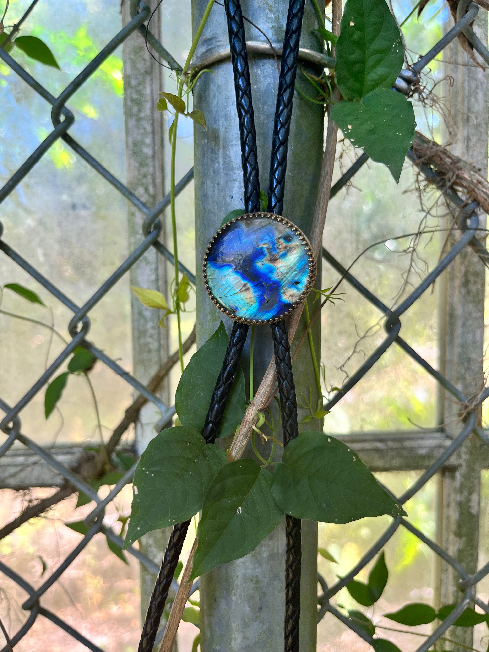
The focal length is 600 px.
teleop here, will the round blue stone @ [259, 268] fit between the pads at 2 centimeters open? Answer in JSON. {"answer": false}
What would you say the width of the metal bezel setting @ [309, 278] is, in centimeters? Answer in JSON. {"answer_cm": 4.4}
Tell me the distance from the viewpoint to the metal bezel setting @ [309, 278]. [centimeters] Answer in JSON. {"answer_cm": 23.8}
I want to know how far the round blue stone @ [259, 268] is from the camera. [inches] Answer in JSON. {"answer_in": 9.4}
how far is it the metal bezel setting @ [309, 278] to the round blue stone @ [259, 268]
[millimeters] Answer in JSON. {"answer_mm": 20}
